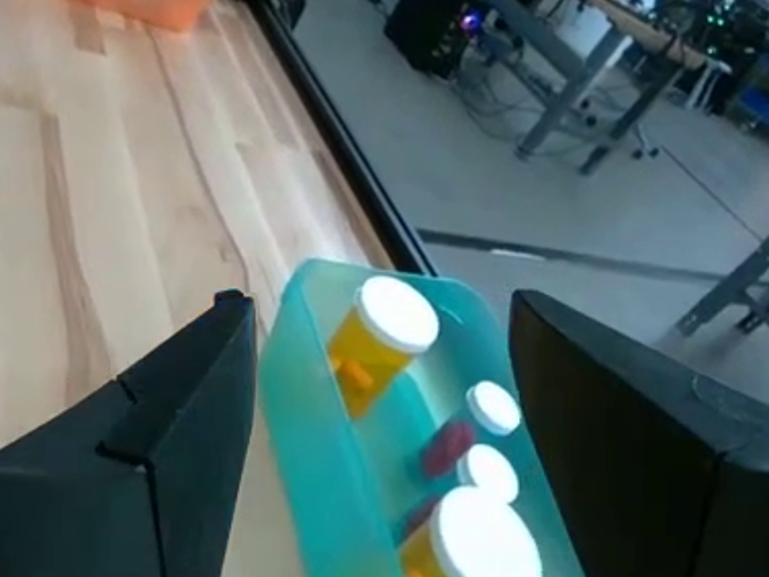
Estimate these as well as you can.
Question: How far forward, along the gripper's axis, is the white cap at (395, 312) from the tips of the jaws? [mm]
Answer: About 201 millimetres

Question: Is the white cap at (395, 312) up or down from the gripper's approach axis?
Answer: Down

